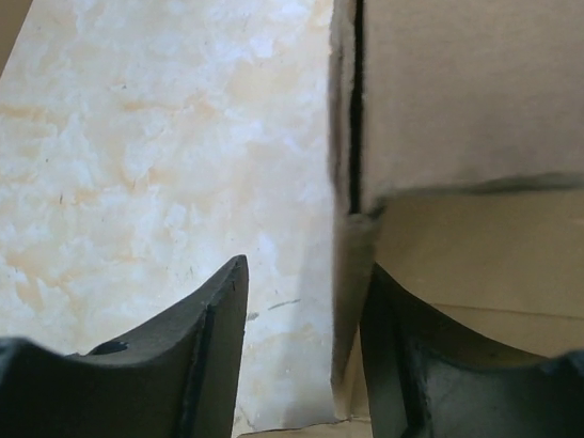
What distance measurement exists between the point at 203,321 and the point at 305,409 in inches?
6.33

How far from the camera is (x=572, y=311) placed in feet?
0.675

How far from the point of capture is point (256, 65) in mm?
285

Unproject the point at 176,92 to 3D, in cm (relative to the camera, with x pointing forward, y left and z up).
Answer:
(29.4, 8.1, 8.9)

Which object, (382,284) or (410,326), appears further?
(382,284)

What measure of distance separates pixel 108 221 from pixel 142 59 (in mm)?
123

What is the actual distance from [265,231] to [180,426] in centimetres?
18.6

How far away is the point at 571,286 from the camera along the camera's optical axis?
20.4 cm

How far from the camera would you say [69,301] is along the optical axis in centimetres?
27.3

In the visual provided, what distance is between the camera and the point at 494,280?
0.696 ft

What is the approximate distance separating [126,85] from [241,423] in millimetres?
241

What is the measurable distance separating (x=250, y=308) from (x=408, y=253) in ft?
0.317

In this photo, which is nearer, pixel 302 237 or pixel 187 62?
pixel 302 237

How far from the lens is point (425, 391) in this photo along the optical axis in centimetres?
6.8

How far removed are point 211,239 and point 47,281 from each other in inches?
4.62

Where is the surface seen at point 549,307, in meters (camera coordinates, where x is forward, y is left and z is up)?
(0.208, -0.131, -0.045)

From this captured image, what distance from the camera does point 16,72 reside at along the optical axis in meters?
0.330

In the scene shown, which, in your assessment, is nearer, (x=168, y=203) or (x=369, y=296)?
(x=369, y=296)

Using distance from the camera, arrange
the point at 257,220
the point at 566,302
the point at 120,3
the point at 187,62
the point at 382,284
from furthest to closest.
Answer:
the point at 120,3
the point at 187,62
the point at 257,220
the point at 566,302
the point at 382,284

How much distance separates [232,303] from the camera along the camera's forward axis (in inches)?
4.70

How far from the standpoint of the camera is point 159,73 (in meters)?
0.301

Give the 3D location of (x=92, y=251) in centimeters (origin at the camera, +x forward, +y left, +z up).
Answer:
(27.8, 13.2, -2.1)

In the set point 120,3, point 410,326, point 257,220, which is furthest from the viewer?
point 120,3
